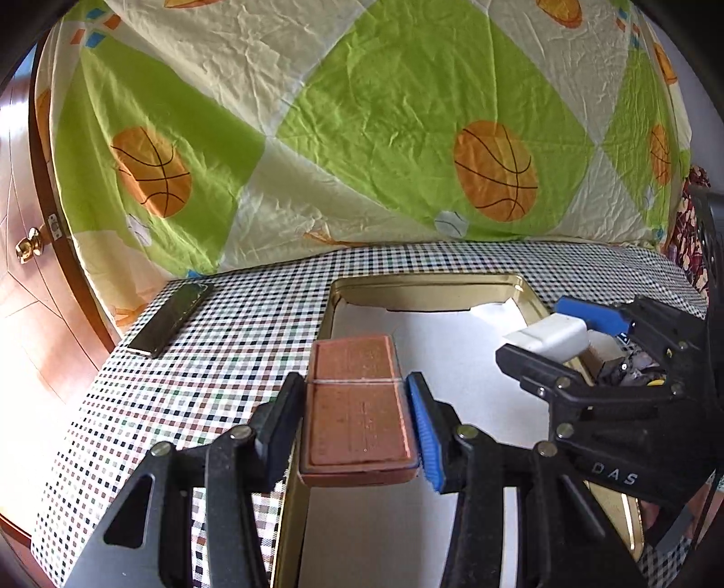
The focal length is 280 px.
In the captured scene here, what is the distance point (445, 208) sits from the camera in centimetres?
37.5

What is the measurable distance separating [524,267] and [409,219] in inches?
7.53

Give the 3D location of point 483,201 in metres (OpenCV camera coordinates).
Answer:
(0.192, -0.161, 0.357)

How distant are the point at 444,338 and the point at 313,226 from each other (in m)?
0.25

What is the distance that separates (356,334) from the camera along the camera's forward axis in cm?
25.5

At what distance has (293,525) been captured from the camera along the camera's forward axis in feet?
0.35

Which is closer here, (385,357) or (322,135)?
(385,357)

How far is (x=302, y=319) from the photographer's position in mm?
308

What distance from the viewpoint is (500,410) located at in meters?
0.18

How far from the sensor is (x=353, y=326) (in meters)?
0.26

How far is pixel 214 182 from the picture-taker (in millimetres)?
327

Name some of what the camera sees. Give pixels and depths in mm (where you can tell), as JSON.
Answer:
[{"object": "copper-coloured flip lighter", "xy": [354, 407], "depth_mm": 102}, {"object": "charger", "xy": [545, 337], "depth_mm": 124}, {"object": "basketball-print sheet", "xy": [362, 125], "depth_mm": 294}, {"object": "gold tin tray", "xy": [434, 282], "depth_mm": 266}, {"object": "wooden door", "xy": [28, 271]}, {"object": "dark phone", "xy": [171, 319], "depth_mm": 324}]

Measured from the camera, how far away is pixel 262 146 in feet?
1.03

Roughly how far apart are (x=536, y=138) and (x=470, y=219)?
0.594 ft

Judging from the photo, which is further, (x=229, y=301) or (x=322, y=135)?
(x=229, y=301)

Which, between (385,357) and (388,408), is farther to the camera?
(385,357)

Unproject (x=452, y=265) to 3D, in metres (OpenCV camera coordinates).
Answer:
(0.140, -0.063, 0.373)

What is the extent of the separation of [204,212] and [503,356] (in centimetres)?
40.6
